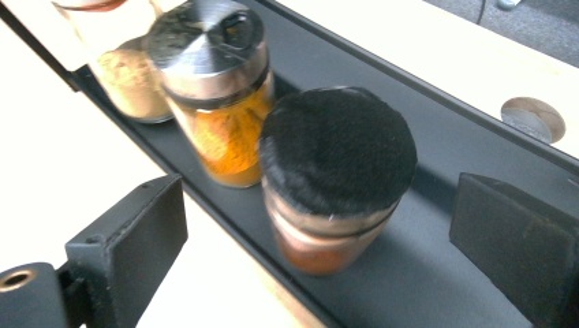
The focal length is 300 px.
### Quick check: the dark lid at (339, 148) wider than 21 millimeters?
Yep.

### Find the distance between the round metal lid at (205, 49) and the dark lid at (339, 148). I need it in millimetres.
69 millimeters.

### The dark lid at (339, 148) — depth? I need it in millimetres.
99 millimeters.

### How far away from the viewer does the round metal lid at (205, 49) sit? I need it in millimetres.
121 millimeters.

